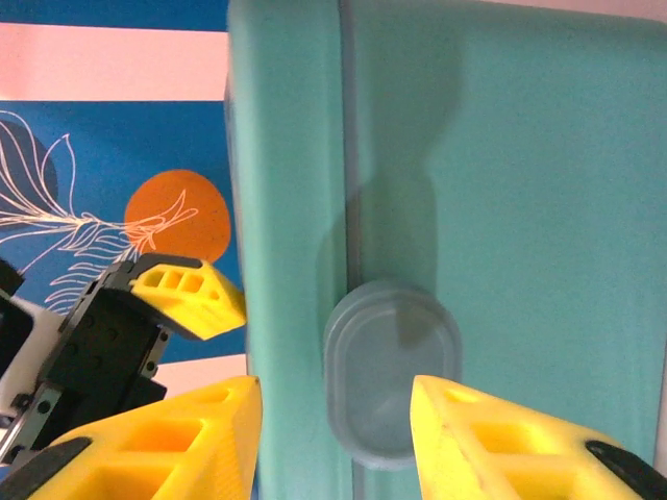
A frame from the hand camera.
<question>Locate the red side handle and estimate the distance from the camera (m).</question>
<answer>No red side handle in view, so I can't say.</answer>
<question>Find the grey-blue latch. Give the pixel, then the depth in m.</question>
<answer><391, 365>, 0.102 m</answer>
